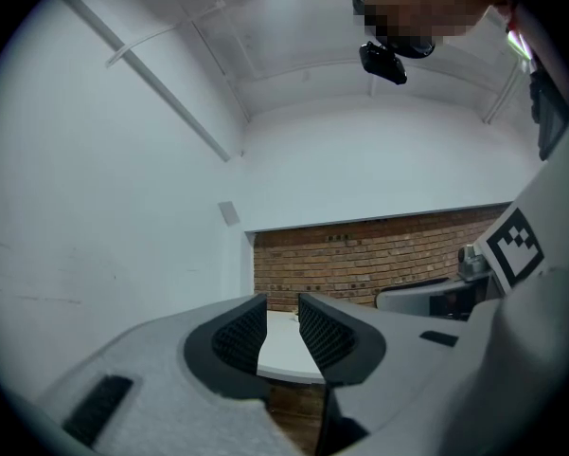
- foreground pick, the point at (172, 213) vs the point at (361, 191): the point at (172, 213)
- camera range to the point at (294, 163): 128.6 cm
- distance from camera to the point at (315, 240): 122.6 cm
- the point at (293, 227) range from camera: 118.3 cm
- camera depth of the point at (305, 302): 10.1 cm
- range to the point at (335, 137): 124.4 cm
